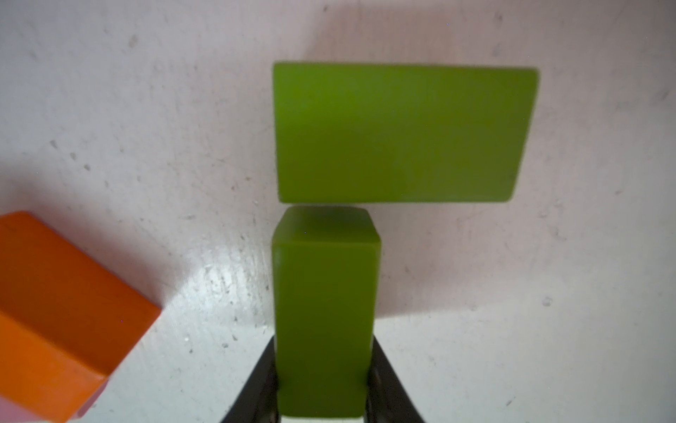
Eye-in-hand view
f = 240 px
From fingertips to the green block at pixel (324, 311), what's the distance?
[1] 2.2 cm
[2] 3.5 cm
2
